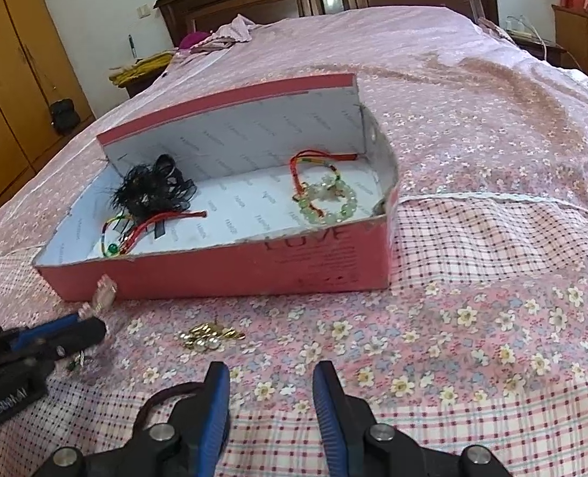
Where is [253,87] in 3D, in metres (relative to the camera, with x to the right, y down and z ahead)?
(-0.033, -0.133, 0.266)

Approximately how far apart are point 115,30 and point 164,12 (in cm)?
41.8

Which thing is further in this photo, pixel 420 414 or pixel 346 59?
pixel 346 59

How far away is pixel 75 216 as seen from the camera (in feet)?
0.883

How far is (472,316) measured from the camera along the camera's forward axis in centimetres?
14.7

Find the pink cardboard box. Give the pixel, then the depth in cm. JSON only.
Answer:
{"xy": [311, 258], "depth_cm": 17.3}

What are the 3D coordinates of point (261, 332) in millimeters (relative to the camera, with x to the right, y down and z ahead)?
(-18, 52, 179)

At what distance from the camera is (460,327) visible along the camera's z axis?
0.475ft

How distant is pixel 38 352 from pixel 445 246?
234 millimetres

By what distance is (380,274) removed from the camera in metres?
0.180

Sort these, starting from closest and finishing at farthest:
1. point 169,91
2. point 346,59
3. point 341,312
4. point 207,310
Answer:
point 341,312, point 207,310, point 346,59, point 169,91

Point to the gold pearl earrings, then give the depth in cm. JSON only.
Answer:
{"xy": [209, 334], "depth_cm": 18.4}

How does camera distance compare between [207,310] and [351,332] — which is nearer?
[351,332]

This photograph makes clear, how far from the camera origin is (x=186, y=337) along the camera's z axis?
7.26 inches

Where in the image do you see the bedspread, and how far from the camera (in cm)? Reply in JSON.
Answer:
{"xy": [509, 371], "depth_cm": 11.7}

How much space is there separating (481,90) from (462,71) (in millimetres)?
127

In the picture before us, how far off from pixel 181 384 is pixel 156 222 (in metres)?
0.173

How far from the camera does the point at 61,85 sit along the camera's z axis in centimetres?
179.3

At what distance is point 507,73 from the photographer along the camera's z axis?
40.8cm

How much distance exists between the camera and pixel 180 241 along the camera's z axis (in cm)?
25.8
